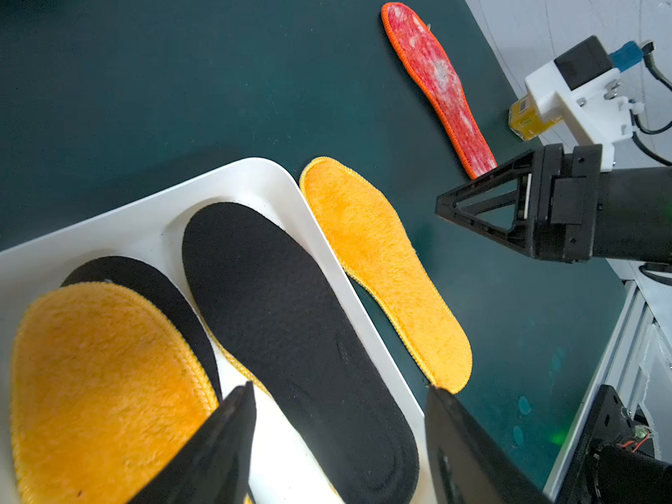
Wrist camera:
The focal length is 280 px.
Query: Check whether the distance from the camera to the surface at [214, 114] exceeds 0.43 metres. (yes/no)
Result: no
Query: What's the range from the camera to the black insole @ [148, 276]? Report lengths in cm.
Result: 16.3 centimetres
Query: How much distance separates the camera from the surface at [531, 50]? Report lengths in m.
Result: 0.382 metres
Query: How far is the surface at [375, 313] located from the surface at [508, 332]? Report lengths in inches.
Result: 6.8 inches
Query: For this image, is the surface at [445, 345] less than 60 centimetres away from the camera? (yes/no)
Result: yes
